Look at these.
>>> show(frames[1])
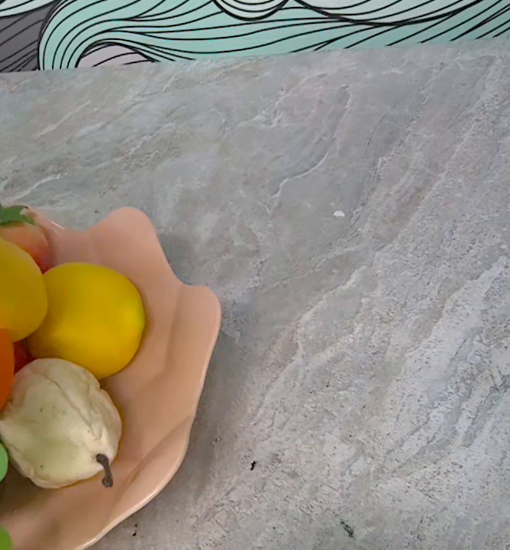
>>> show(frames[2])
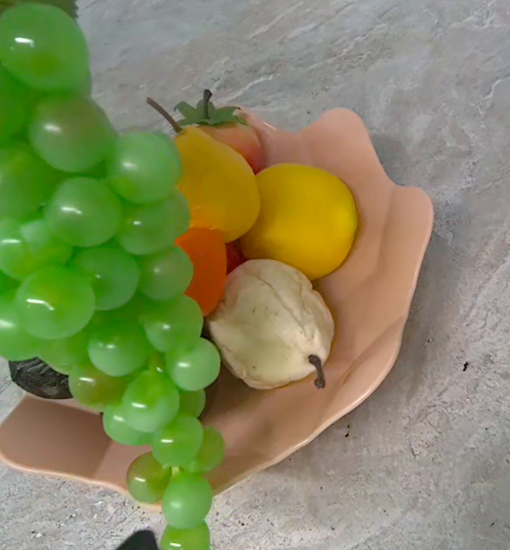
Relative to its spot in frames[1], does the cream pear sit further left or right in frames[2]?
right
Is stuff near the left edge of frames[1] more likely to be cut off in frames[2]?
no
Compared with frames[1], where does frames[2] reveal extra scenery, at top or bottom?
bottom
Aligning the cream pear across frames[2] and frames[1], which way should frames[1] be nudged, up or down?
up
